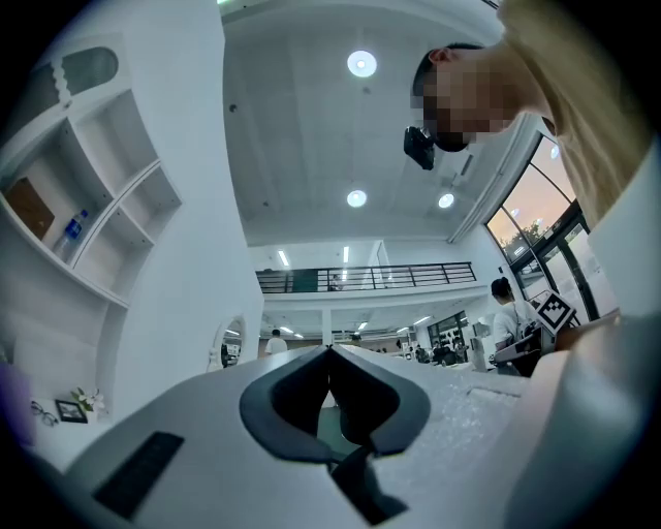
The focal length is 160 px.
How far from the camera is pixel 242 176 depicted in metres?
4.404

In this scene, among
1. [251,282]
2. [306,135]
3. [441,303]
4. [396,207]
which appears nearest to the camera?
[251,282]

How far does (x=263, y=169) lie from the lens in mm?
4335

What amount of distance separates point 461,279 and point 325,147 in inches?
240.74

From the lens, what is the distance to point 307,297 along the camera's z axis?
4.172 meters

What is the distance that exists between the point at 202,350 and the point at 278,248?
5.452m

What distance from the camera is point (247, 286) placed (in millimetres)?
1872

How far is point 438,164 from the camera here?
3756 mm

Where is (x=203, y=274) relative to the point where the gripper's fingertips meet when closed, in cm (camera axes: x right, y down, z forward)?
(-107.4, 2.2, 100.7)

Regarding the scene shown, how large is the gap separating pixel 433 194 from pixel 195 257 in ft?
21.733

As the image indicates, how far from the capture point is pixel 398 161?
406.9 centimetres

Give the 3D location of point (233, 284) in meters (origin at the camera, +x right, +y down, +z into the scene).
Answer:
(-1.067, 0.214, 1.580)

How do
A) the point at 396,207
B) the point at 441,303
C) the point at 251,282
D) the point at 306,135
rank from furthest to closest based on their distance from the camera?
the point at 396,207 → the point at 441,303 → the point at 306,135 → the point at 251,282

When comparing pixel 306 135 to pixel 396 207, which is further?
pixel 396 207

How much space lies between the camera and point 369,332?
6.319 m

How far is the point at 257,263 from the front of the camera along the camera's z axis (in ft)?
22.645

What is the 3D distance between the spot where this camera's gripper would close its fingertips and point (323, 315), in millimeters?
4013

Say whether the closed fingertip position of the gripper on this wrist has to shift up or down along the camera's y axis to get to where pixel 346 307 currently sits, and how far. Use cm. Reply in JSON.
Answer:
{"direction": "down", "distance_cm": 106.4}

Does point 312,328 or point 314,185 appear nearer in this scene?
point 314,185

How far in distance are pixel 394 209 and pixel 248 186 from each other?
17.518 ft

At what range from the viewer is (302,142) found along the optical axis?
3.754m

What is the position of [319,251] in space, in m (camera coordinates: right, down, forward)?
(-0.406, -0.566, 6.307)

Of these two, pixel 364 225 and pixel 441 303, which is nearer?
pixel 441 303

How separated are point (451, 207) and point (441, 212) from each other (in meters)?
0.466

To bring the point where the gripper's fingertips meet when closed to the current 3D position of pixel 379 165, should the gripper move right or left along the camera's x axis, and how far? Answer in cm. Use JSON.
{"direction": "right", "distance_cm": 154.3}

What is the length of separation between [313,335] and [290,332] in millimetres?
974

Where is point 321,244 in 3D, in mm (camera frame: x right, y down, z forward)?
(-307, -822, 6010)
